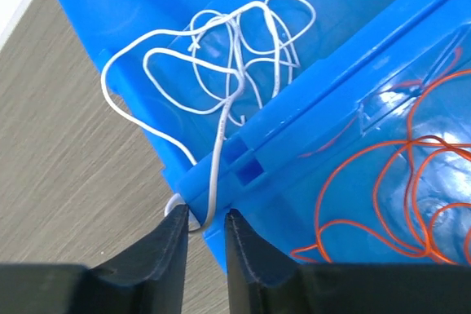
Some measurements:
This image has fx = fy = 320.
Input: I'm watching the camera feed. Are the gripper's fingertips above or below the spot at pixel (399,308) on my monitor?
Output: Above.
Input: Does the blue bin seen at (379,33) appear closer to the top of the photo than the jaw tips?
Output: Yes.
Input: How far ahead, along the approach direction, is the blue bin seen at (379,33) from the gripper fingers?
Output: 0.9 in.
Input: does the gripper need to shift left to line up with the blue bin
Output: No.
